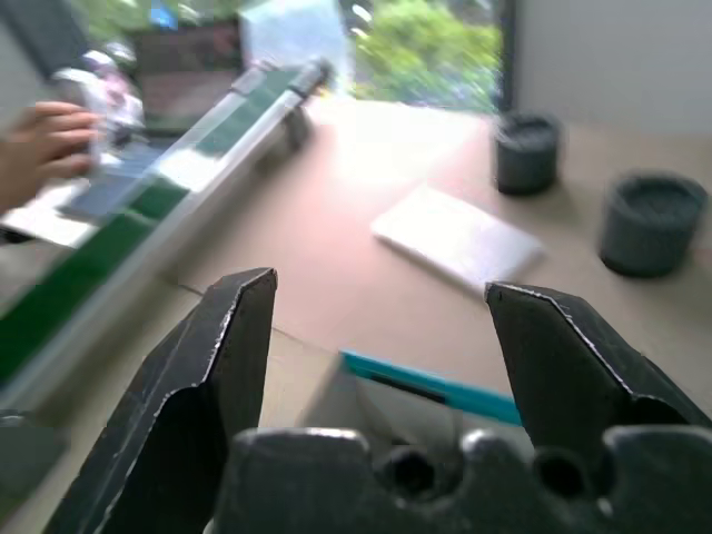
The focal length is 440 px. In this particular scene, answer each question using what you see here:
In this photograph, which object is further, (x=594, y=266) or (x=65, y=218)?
(x=65, y=218)

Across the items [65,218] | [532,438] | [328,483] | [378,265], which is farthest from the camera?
[65,218]

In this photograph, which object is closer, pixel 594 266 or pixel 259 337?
pixel 259 337

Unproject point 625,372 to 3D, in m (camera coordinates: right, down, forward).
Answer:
(0.039, 0.015, 0.062)

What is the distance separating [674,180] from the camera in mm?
335

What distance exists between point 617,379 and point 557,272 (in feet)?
1.120

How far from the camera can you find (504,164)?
0.439m

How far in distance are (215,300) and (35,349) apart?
1.175 feet

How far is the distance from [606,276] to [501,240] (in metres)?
0.093

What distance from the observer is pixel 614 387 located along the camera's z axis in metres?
0.062

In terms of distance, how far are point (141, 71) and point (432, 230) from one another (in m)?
0.746

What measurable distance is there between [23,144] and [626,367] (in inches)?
22.80

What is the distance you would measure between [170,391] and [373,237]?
1.368 feet

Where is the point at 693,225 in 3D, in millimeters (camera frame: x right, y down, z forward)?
(242, -32, 308)

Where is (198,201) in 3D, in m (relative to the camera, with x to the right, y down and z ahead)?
(-0.159, -0.071, 0.457)

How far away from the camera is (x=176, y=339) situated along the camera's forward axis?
67 mm

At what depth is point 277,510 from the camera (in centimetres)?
4.7

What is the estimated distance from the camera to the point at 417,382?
0.243 m

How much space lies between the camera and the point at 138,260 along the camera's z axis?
0.399 meters

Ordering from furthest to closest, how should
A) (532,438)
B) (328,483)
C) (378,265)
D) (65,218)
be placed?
(65,218) → (378,265) → (532,438) → (328,483)

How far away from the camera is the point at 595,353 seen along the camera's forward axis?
6.6 cm

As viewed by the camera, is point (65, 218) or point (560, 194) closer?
point (560, 194)

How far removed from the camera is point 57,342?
34.7 cm
